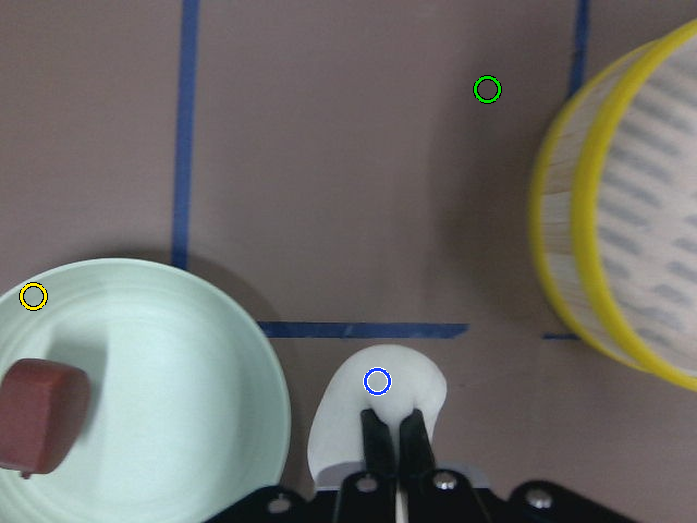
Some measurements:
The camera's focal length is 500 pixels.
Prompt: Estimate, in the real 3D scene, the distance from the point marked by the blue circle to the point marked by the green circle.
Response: 8.8 inches

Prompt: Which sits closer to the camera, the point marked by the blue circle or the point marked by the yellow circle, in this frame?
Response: The point marked by the blue circle

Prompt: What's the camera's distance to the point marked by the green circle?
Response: 12.7 inches

